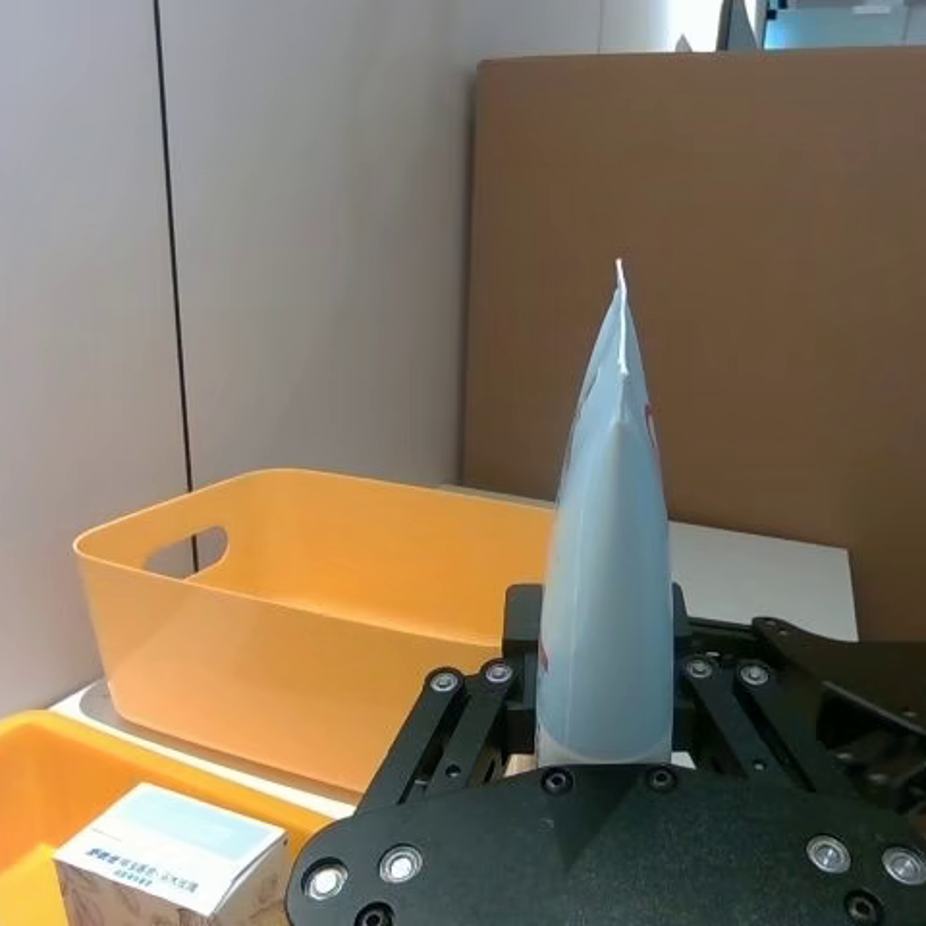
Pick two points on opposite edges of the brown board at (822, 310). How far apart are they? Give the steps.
True size ≈ 50.8 cm
Edges: (822, 53), (822, 543)
Size in pixels = 543 - 53 = 490 px
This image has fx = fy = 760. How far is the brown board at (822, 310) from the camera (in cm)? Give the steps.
Distance = focal length * true size / size in pixels = 760 * 50.8 / 490 = 78.8 cm
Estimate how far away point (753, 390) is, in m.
0.84
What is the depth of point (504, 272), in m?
0.92
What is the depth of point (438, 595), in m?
0.59
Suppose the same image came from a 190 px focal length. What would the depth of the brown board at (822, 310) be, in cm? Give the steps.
Distance = focal length * true size / size in pixels = 190 * 50.8 / 490 = 19.7 cm
